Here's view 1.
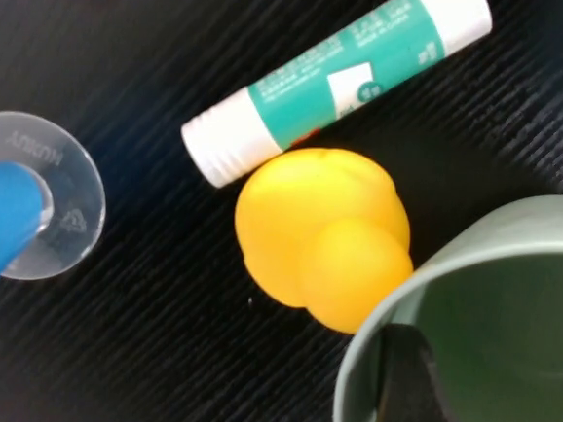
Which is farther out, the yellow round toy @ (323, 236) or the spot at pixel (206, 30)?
The spot at pixel (206, 30) is further.
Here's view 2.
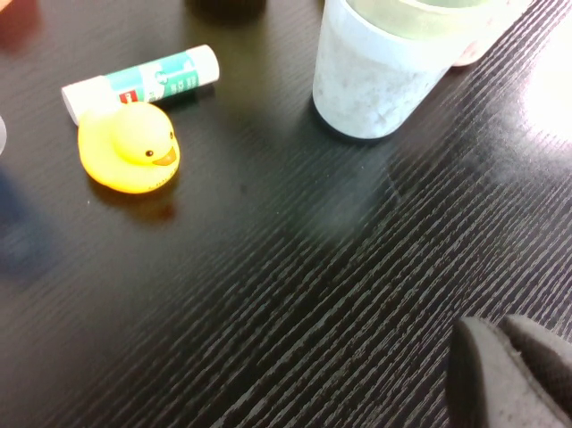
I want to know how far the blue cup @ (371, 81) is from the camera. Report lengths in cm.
Roughly 26.6 cm.
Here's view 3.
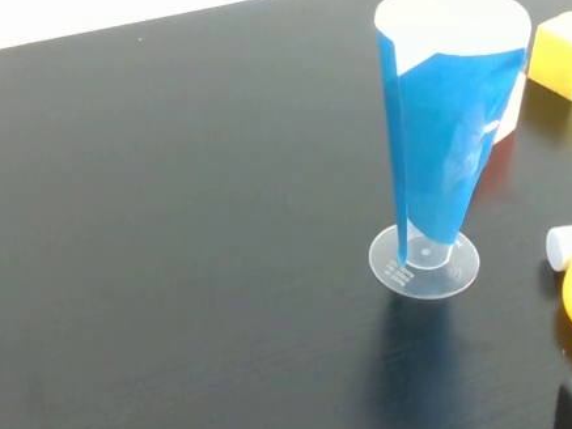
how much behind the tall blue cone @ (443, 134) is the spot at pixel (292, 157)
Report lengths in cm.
15.7 cm farther.
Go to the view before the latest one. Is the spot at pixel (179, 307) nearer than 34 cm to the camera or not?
Yep
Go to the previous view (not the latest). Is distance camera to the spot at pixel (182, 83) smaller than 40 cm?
Yep
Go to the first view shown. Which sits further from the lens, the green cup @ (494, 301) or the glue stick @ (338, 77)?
The farther one is the green cup.
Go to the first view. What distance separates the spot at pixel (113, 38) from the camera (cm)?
It's 17.7 cm away.
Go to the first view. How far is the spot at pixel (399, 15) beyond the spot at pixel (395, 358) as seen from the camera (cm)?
5.4 cm behind.
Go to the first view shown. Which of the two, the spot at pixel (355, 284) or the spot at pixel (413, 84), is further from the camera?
The spot at pixel (413, 84) is farther.
